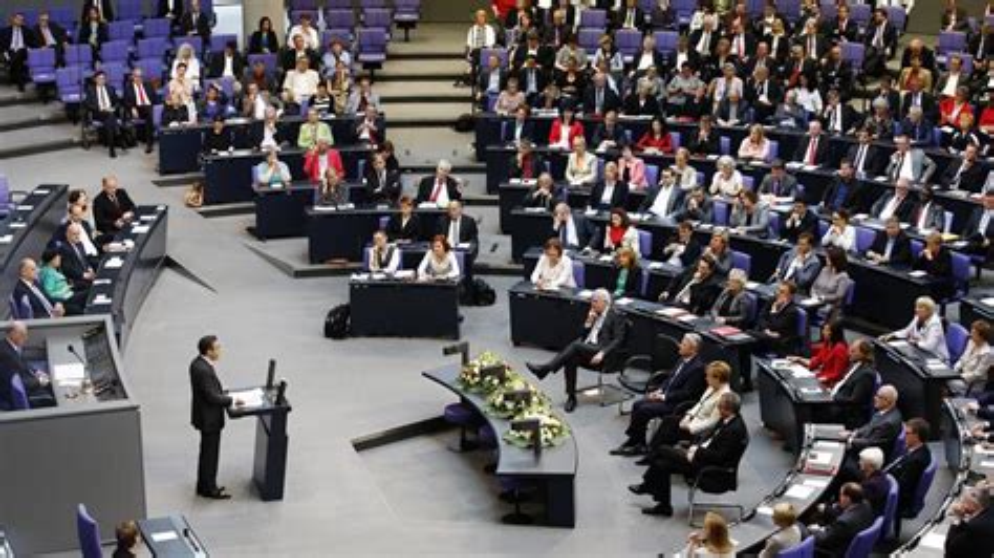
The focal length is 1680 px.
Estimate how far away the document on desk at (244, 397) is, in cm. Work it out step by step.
Edges: (228, 395), (264, 390)
True span ~ 30.8 cm
Apparent span = sqrt((264 - 228)**2 + (395 - 390)**2) = 36 px
Depth = focal length * true span / apparent span = 1680 * 30.8 / 36 = 1437.3 cm
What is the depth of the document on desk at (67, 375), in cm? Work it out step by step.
Edges: (52, 374), (86, 374)
True span ~ 28.7 cm
Apparent span = 86 - 52 = 34 px
Depth = focal length * true span / apparent span = 1680 * 28.7 / 34 = 1418.1 cm
